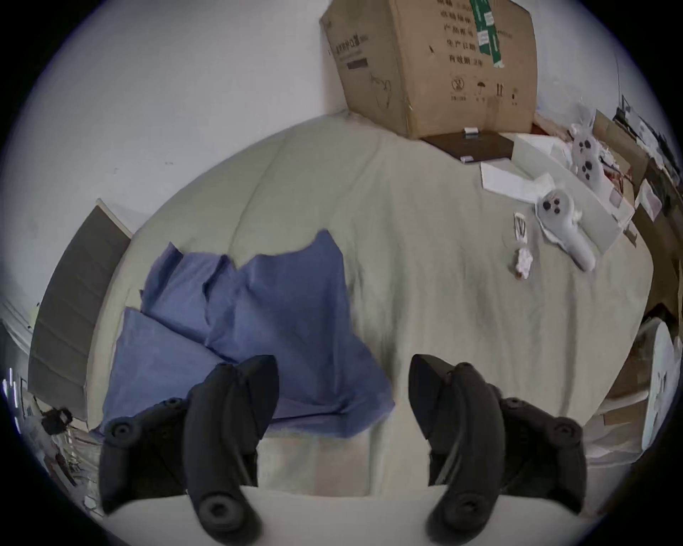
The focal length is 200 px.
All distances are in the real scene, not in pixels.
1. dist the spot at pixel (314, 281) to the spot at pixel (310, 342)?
2.8 inches
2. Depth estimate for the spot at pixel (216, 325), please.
9.3 inches
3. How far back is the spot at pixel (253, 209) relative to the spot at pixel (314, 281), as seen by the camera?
5.4 inches
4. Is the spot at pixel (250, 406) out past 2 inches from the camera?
Yes
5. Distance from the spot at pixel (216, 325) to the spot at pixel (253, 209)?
9.5 inches
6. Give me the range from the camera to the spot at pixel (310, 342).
7.7 inches
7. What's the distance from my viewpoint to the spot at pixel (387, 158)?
14.1 inches
